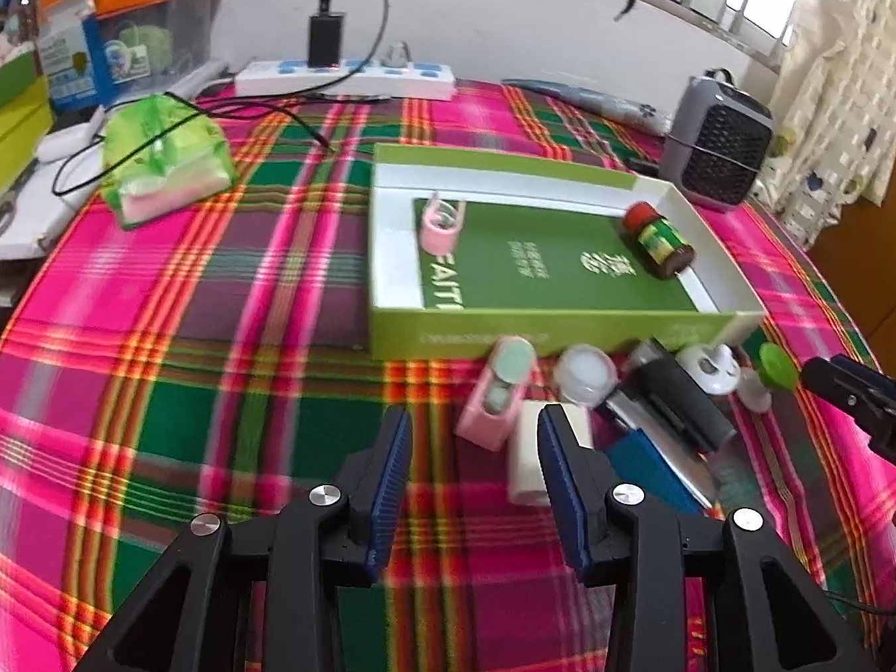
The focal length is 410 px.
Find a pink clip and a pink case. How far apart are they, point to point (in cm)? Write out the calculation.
Pink clip: at (441, 223), depth: about 23.7 cm
Pink case: at (496, 401), depth: about 15.8 cm
Offset across the image: about 9.1 cm
Depth offset = 23.7 - 15.8 = 7.9 cm
Straight-line distance = sqrt(offset across the image^2 + depth offset^2) = sqrt(9.1^2 + 7.9^2) = 12.1 cm
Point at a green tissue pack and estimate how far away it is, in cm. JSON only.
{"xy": [164, 165], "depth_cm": 19.5}
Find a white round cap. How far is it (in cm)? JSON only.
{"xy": [584, 375], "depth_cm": 17.8}
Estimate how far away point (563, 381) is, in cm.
17.6
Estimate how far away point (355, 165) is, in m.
0.29
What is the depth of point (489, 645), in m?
0.11
